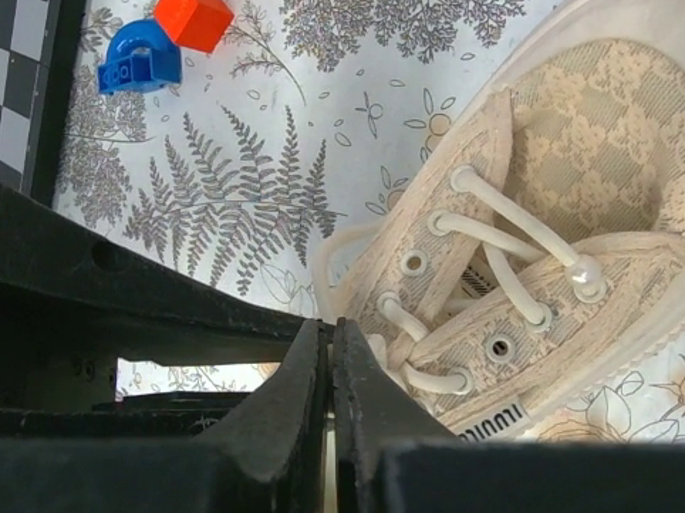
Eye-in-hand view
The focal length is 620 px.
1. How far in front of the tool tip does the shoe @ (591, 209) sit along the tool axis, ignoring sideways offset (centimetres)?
Approximately 5 cm.
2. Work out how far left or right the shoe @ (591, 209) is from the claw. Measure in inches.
For the shoe @ (591, 209): 3 in to the right.
